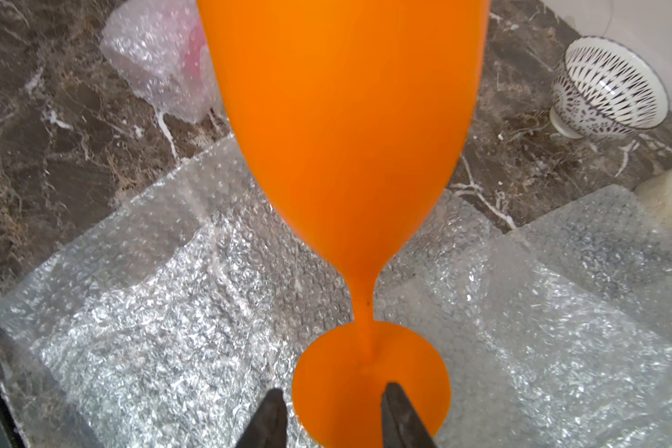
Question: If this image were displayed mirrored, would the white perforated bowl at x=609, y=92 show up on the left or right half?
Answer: left

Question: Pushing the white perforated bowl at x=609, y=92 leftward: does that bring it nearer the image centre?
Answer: yes

